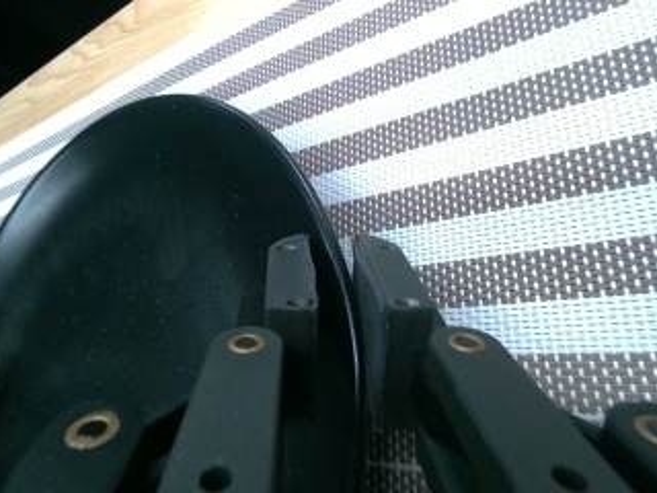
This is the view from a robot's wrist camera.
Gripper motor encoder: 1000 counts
Distance of the plate at (138, 268) from the lens?
Answer:
About 166 millimeters
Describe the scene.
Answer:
A dark robot gripper has its two fingers on either side of the rim of a black plate. The plate rests on a woven mat with brown and white stripes. A light wooden surface shows at the upper left, with a dark area beyond it.
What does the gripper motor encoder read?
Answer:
1000 counts
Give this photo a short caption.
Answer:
Gripper closing on a dish's rim
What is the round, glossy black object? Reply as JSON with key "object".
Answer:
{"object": "plate"}
